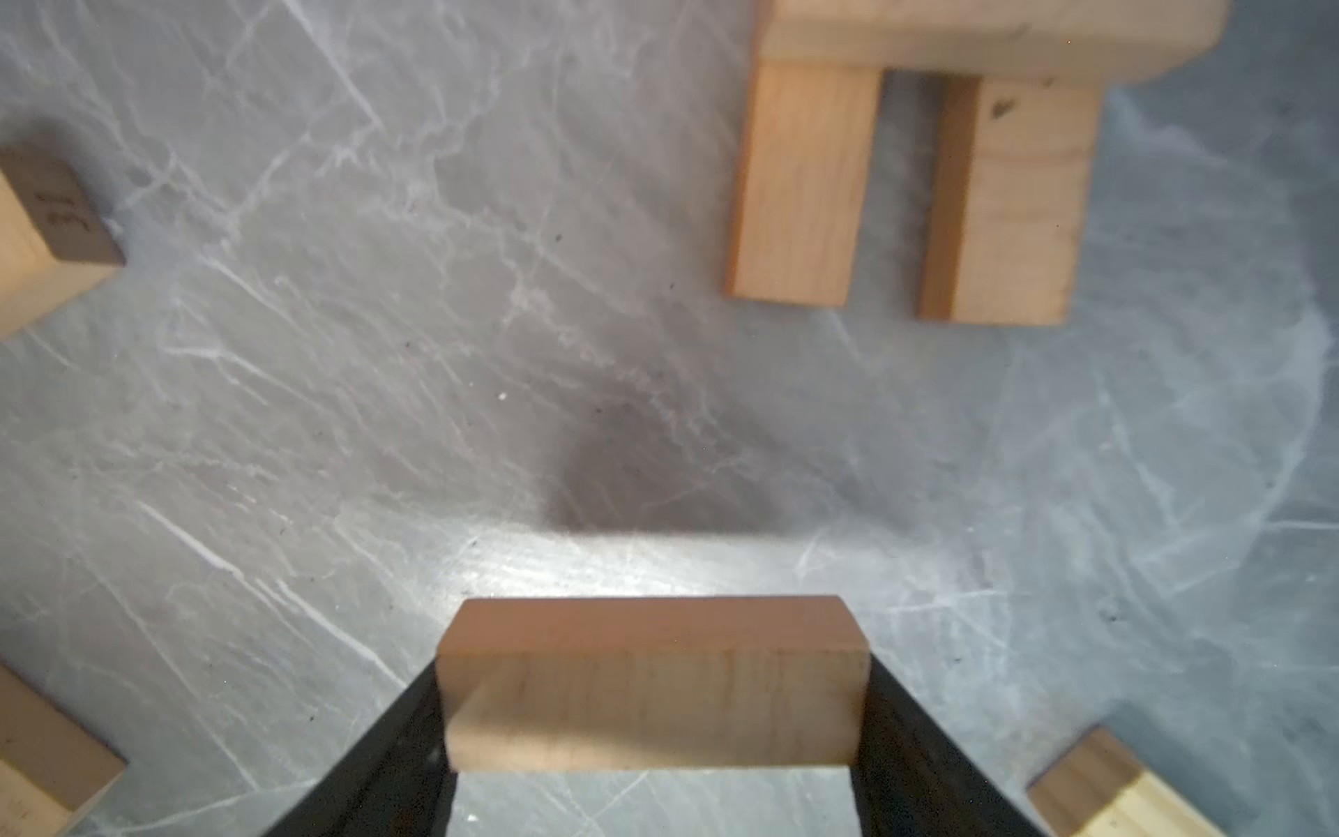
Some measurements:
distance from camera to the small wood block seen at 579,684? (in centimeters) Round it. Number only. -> 8
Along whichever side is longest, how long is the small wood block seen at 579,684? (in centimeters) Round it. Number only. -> 8
